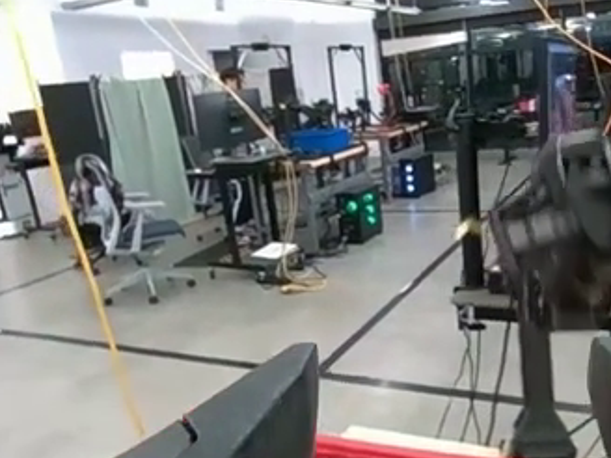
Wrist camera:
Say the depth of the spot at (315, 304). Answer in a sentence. It's about 3.90 m away.
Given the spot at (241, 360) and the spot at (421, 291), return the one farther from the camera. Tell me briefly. Looks like the spot at (421, 291).
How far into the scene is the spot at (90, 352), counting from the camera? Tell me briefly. 3.68 m or so.
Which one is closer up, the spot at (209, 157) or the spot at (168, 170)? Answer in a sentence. It looks like the spot at (209, 157) is nearer.
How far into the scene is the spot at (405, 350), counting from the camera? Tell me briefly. Close to 3.12 m.
